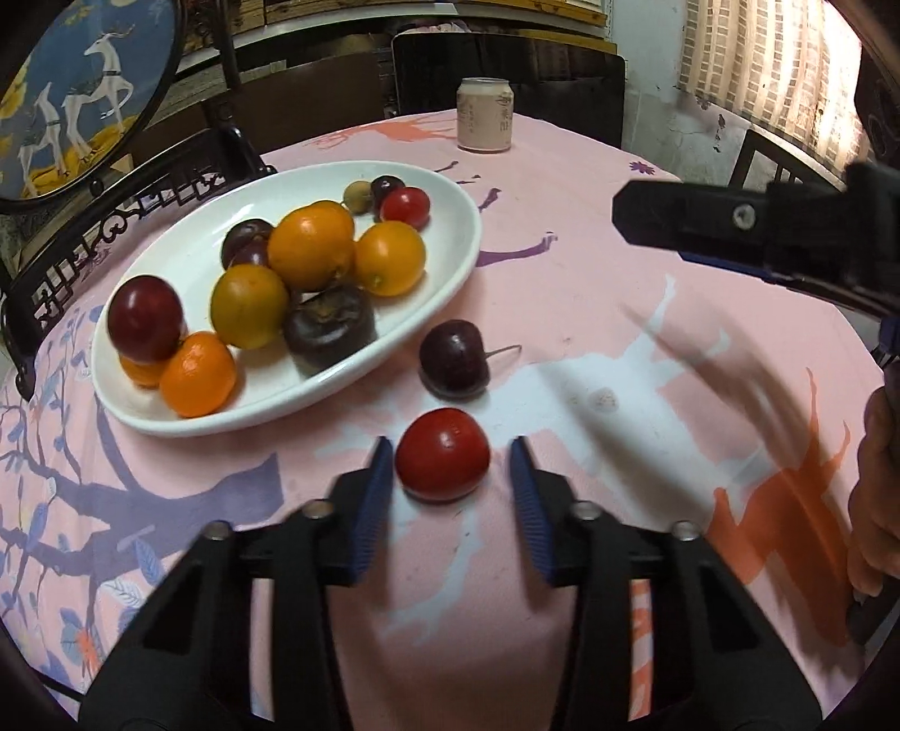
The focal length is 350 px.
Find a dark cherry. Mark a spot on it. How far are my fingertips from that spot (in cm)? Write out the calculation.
Where the fingertips would meet: pixel (449, 446), depth ≈ 13.1 cm
Dark cherry: pixel (453, 357), depth ≈ 12.9 cm
Ahead = object depth - fingertip depth = 12.9 - 13.1 = -0.2 cm
Right of the fingertips ≈ 0.2 cm
Down from the fingertips ≈ -3.4 cm
Total distance = √(ahead² + right² + down²) = √((-0.2)² + 0.2² + (-3.4)²) = 3.4 cm
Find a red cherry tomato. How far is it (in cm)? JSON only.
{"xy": [442, 463], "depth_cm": 10.1}
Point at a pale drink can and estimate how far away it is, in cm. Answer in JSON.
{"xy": [485, 116], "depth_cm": 31.0}
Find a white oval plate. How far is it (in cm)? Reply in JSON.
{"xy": [450, 192], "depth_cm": 20.5}
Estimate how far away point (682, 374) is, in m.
0.145
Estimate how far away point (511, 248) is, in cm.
21.1
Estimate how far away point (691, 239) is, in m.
0.066
